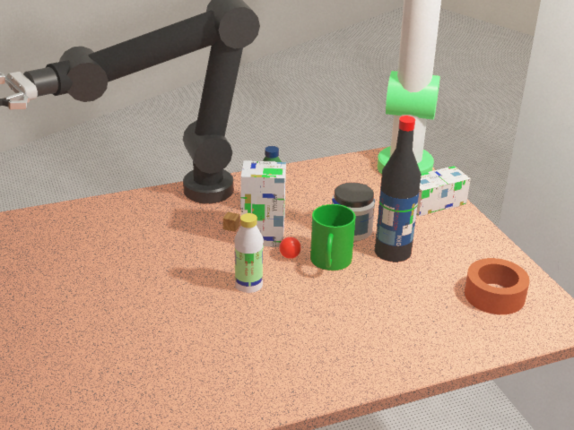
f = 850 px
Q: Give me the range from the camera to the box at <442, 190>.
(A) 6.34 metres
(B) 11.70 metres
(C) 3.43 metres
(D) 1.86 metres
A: (D)
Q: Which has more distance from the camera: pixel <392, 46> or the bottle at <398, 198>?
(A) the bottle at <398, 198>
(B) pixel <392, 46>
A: (B)
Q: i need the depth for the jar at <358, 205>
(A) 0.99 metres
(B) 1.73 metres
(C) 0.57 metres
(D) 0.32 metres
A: (B)
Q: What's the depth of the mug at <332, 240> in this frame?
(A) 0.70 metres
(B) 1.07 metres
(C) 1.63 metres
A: (C)
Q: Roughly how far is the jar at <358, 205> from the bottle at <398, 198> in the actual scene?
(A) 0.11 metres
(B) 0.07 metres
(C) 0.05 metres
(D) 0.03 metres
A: (A)
